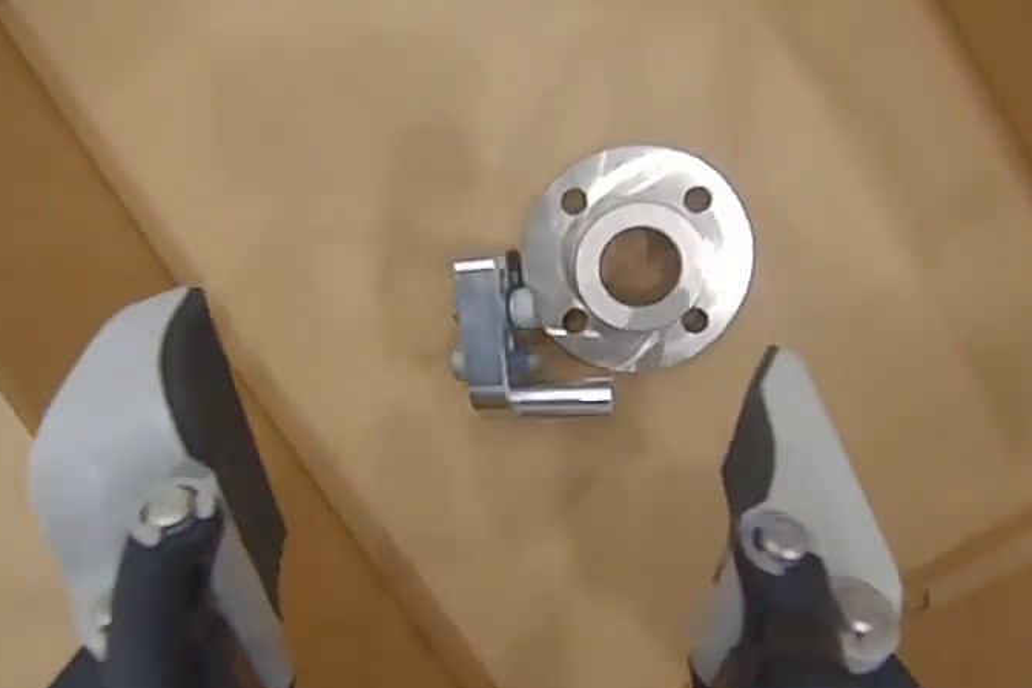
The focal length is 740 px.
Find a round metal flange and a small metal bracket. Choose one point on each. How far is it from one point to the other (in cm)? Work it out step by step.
Round metal flange: pixel (664, 192), depth: about 17.2 cm
Small metal bracket: pixel (493, 361), depth: about 18.1 cm
Offset in the image plane: about 5.6 cm
Depth offset = 18.1 - 17.2 = 0.9 cm
Distance = sqrt(offset in the image plane^2 + depth offset^2) = sqrt(5.6^2 + 0.9^2) = 5.7 cm
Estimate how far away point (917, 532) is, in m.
0.186
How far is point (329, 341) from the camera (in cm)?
19.5
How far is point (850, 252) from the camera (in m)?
0.172
